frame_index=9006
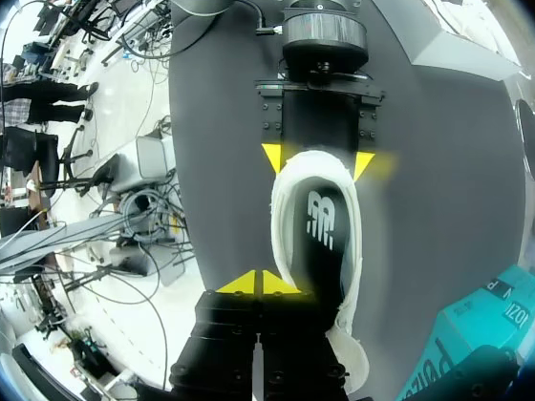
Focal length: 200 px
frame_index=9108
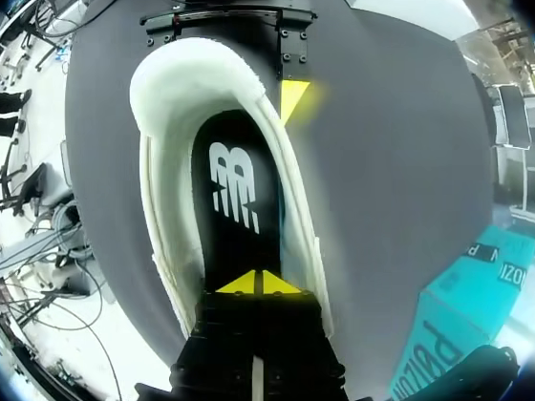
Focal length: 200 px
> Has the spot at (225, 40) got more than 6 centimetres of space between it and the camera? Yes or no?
yes
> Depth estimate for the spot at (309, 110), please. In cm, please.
16.4 centimetres
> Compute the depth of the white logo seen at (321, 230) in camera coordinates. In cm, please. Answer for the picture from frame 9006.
20.0 centimetres
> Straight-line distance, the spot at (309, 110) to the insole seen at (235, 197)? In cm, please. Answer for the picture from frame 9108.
10.6 centimetres
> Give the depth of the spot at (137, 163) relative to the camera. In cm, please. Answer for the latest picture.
15.4 centimetres
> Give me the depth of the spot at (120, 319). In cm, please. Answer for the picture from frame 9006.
155.0 centimetres
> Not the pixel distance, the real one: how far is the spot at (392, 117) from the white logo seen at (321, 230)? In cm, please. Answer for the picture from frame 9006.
17.3 centimetres
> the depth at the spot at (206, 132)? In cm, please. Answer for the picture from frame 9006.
25.8 centimetres
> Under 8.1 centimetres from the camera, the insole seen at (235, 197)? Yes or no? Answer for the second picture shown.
no
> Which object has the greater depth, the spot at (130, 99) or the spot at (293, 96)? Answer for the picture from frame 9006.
the spot at (130, 99)
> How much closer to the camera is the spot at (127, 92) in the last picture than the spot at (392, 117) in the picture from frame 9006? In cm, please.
6.6 centimetres
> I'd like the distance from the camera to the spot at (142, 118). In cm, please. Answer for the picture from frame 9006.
114.4 centimetres
